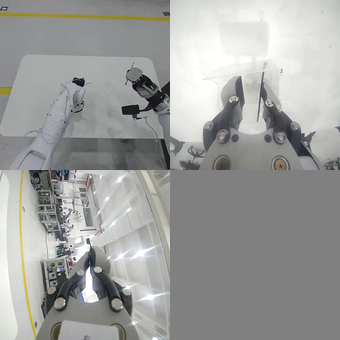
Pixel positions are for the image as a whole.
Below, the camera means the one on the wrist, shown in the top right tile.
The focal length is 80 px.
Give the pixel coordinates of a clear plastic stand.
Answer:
(242, 68)

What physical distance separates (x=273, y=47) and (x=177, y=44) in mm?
153

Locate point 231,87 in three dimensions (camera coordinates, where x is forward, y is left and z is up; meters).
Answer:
(0.104, 0.032, -0.003)

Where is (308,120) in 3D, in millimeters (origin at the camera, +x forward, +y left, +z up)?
(190, -134, -89)

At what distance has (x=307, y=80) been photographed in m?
0.136

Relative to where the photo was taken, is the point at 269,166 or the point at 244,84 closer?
the point at 269,166

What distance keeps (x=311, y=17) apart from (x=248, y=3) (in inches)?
3.15

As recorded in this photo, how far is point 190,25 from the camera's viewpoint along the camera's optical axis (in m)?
0.097

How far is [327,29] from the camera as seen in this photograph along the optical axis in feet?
0.314

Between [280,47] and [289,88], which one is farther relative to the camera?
[289,88]

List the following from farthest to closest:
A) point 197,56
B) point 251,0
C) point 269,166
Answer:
point 197,56, point 251,0, point 269,166

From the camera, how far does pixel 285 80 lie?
0.450 ft

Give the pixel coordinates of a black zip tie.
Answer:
(260,90)

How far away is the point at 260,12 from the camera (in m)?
0.091

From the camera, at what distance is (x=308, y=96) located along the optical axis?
152 millimetres

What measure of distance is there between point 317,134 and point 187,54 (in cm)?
224.3

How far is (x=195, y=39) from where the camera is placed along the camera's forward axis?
0.350 ft

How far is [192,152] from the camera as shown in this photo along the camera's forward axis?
1.812m

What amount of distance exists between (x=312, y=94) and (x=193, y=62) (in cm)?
22.8
